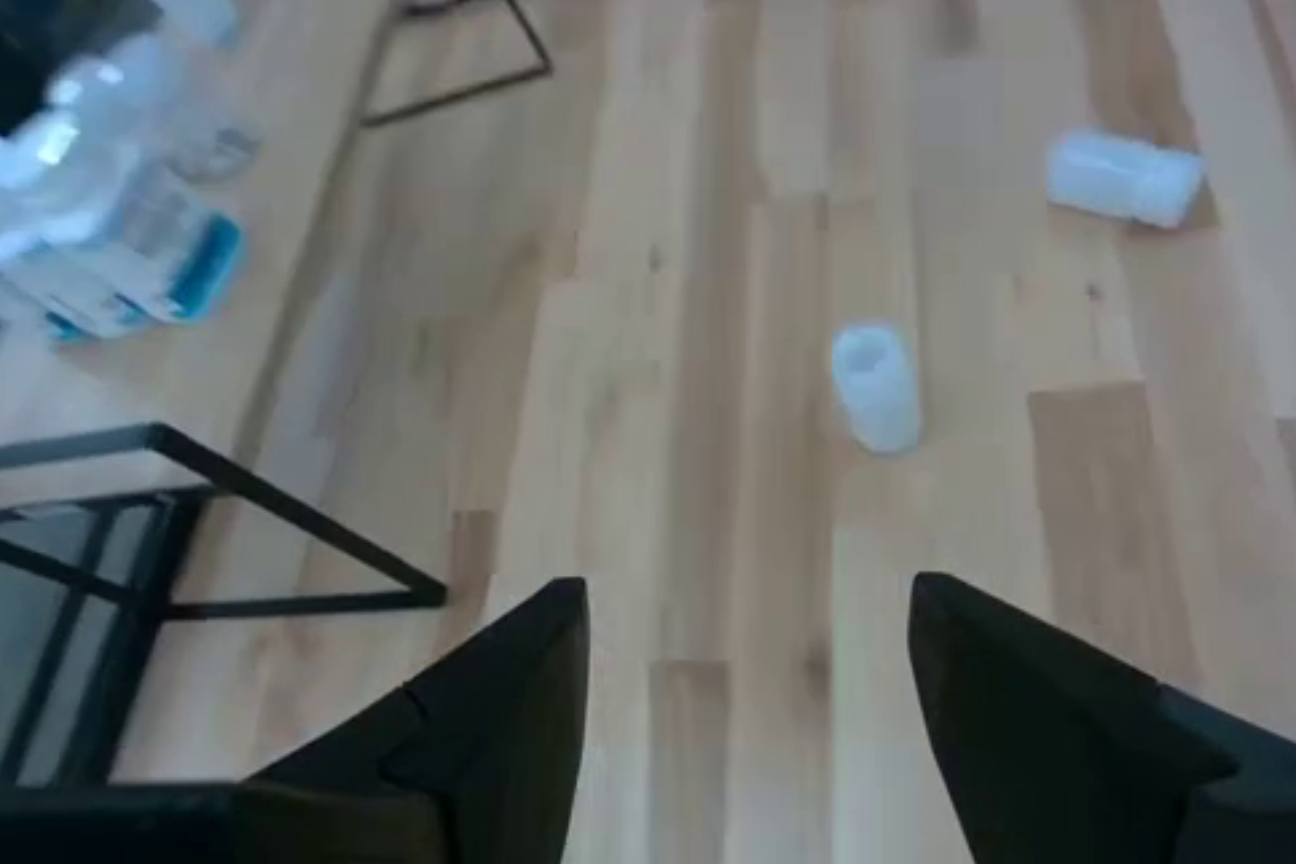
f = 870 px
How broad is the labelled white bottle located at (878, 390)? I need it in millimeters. Roughly 33 mm.
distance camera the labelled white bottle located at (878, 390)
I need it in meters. Roughly 0.353 m.
